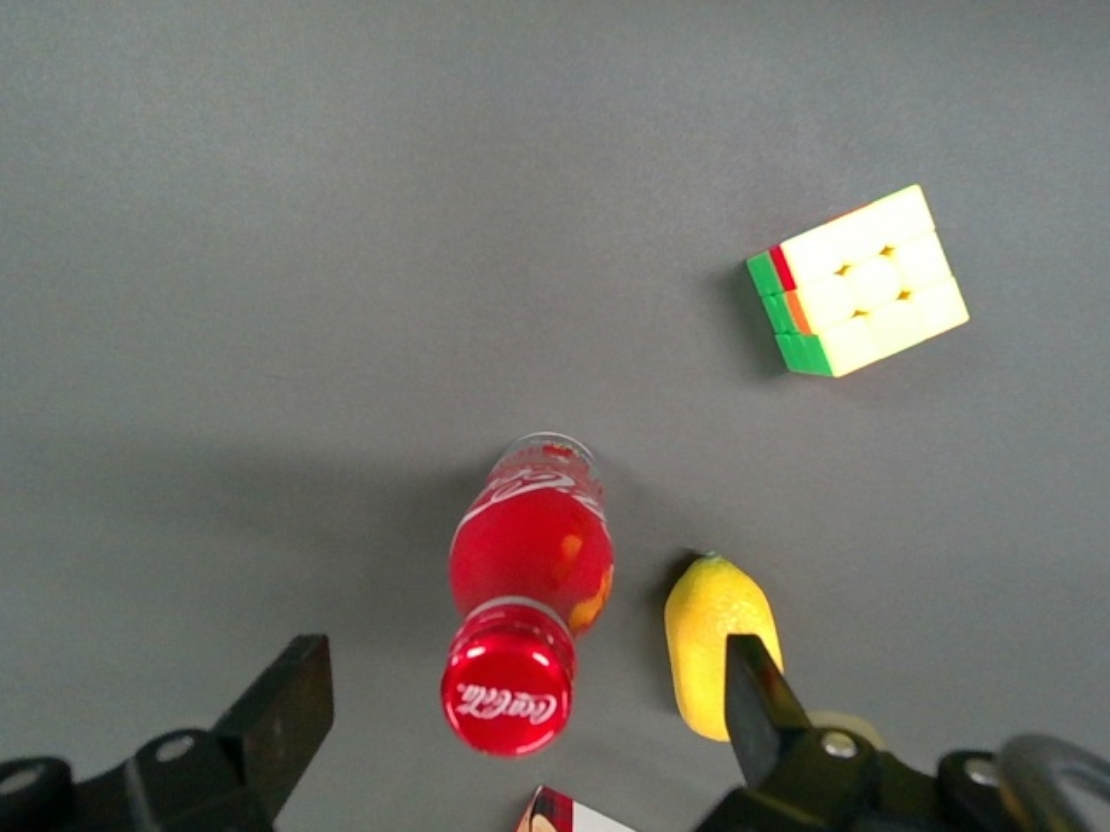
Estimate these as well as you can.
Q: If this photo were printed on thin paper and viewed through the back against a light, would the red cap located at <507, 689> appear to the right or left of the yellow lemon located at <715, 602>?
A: Right
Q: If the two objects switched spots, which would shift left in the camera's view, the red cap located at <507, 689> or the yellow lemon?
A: The yellow lemon
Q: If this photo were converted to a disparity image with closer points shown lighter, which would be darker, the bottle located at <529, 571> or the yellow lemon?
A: The yellow lemon
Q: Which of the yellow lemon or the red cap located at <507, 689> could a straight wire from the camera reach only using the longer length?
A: The yellow lemon
